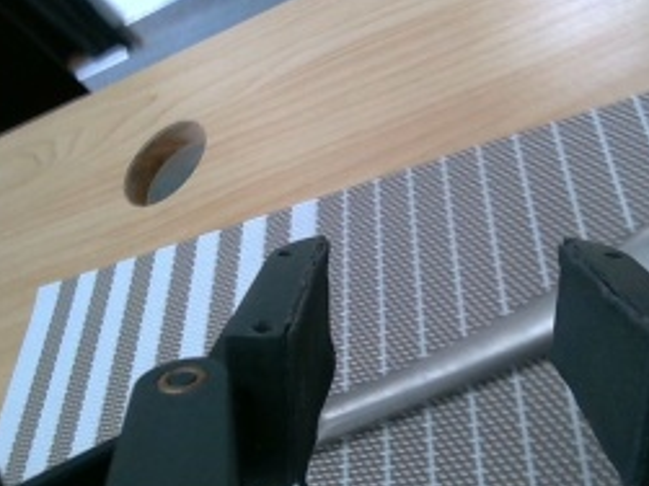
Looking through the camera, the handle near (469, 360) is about 15 cm away.
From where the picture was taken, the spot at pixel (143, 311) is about 23 cm away.
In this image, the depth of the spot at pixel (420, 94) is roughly 21 cm.
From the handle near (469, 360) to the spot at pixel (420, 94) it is 11 cm.
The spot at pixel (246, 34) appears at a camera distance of 30 cm.
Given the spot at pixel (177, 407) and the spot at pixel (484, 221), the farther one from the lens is the spot at pixel (484, 221).
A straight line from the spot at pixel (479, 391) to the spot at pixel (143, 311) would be 14 cm long.
